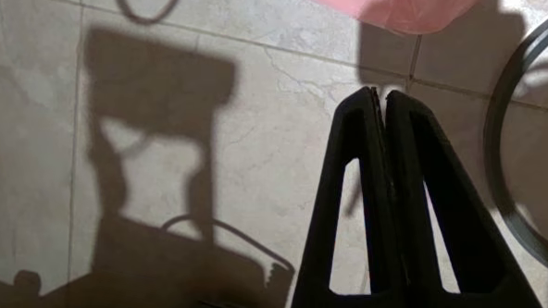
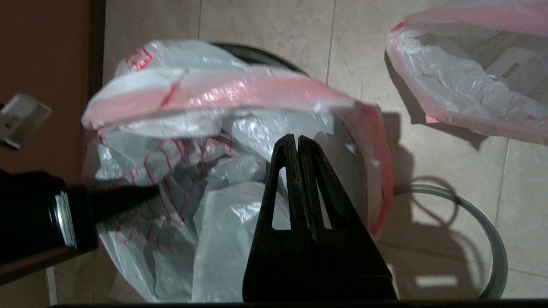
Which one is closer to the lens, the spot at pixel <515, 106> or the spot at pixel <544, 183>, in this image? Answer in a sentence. That would be the spot at pixel <515, 106>.
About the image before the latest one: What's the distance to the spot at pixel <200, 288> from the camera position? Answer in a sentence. It's about 61.2 cm away.
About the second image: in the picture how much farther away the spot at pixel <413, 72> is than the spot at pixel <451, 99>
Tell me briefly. by 5.8 cm
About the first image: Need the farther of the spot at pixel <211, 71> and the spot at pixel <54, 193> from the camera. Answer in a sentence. The spot at pixel <54, 193> is more distant.
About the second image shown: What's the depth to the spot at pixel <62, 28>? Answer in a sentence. It's about 64.5 cm away.
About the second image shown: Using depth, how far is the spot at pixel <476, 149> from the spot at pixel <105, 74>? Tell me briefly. Estimated: 85.5 cm.
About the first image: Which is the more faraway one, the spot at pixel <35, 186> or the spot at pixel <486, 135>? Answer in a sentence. The spot at pixel <35, 186> sits farther back.
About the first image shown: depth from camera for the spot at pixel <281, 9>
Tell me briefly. Roughly 50.1 cm.
